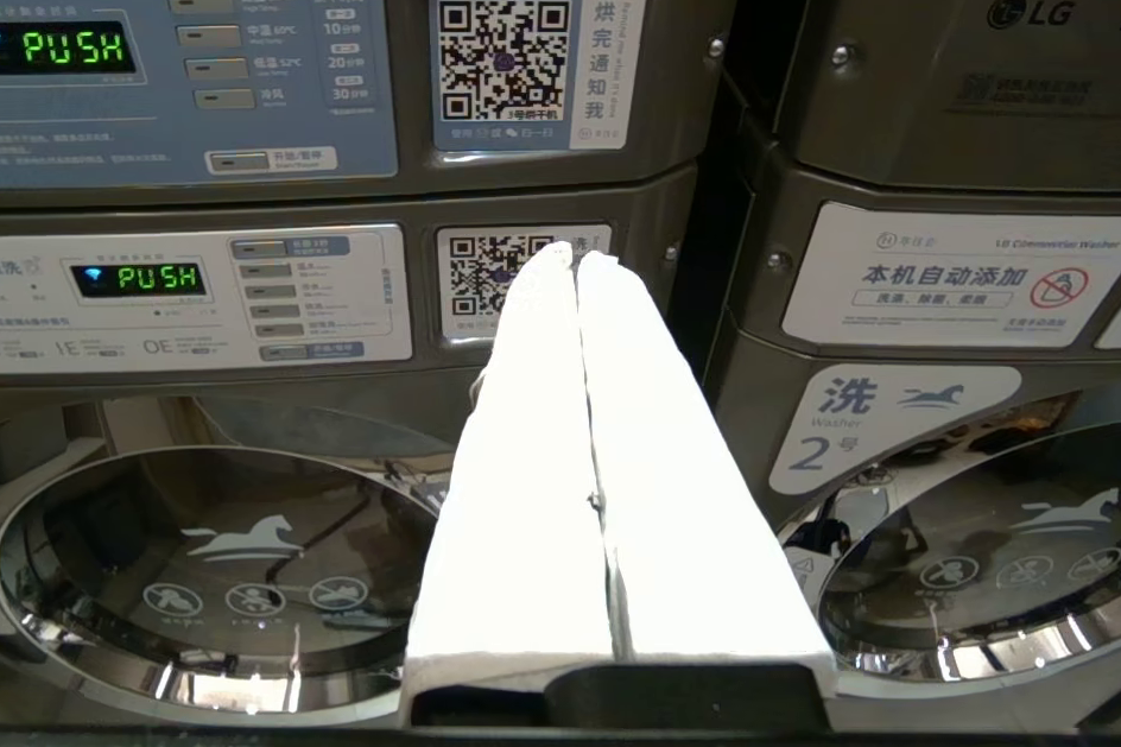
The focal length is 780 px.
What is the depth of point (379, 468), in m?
0.59
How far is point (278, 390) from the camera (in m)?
0.51
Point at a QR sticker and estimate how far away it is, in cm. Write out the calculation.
Location: (505, 36)
Edges: (439, 59), (568, 59)
Apparent span = 568 − 439 = 129 px
True span ≈ 6.2 cm
Depth = focal length × true span ÷ apparent span = 780 × 6.2 ÷ 129 = 37.5 cm
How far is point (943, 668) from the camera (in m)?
0.84
